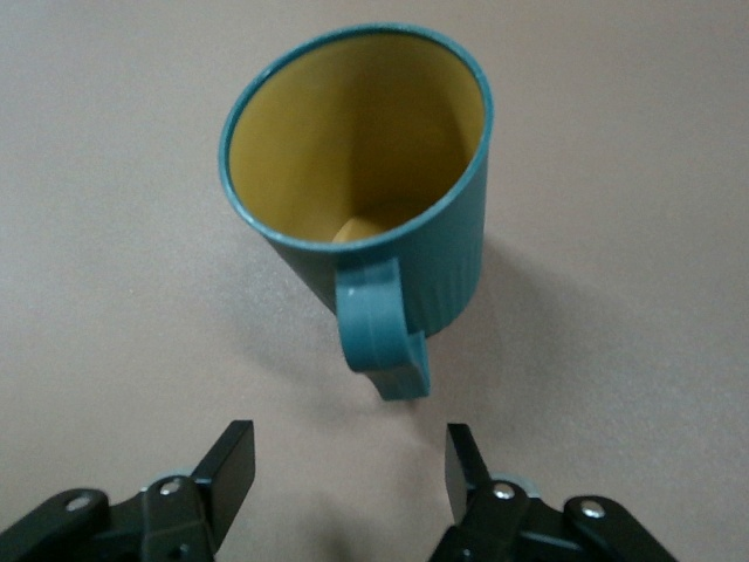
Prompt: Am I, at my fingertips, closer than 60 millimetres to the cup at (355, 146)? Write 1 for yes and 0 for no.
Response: 0

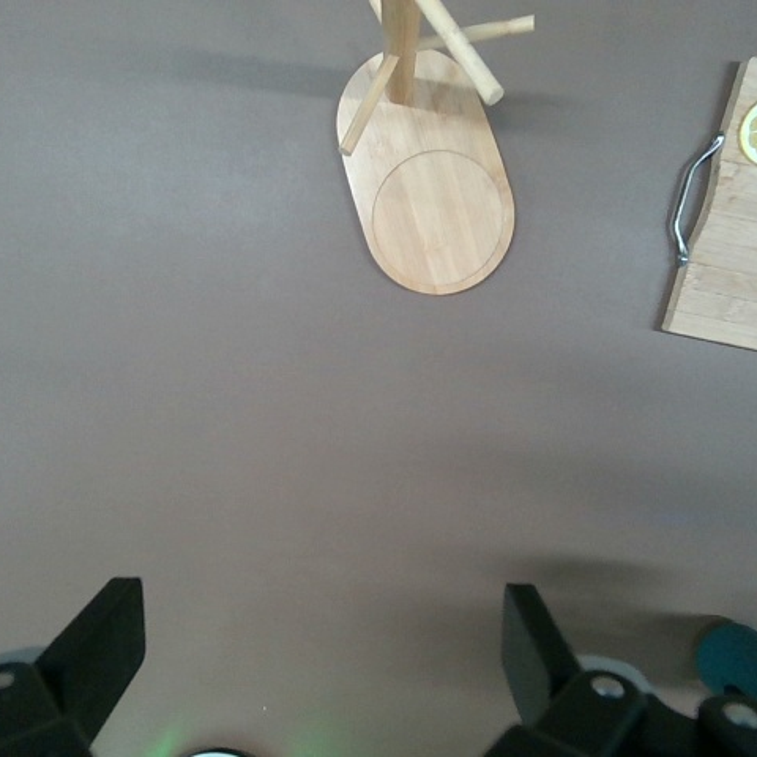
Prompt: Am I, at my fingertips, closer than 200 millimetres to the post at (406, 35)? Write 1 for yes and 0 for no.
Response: 0

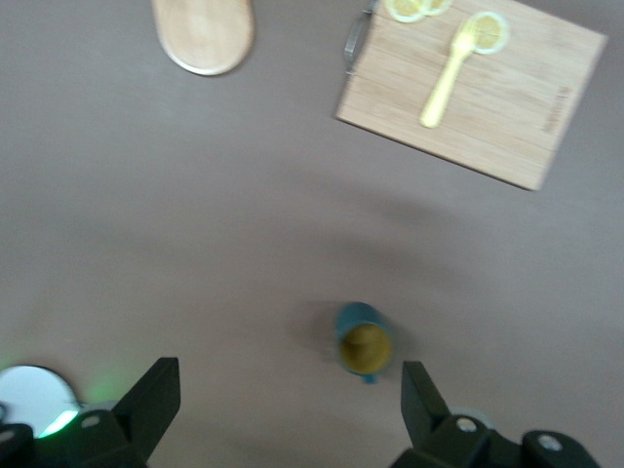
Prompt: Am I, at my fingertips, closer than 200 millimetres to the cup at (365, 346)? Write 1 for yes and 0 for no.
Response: 0

